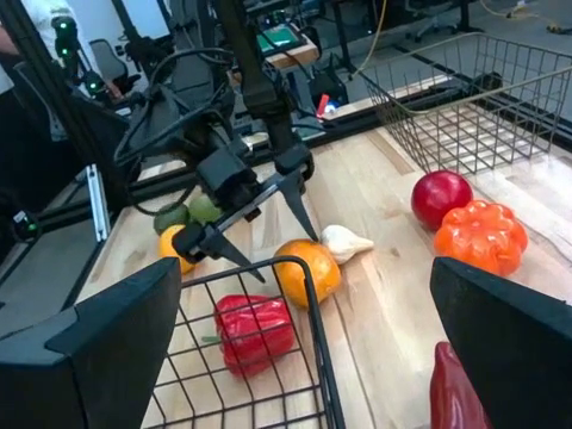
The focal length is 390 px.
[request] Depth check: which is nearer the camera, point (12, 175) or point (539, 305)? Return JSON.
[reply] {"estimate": "point (539, 305)"}
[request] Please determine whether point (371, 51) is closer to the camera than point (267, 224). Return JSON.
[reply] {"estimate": false}
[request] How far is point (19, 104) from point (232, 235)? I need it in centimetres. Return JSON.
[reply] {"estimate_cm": 345.4}
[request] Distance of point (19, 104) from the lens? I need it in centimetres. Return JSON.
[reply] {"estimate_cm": 313.2}
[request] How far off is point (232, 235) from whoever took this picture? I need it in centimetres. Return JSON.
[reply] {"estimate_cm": 58.5}
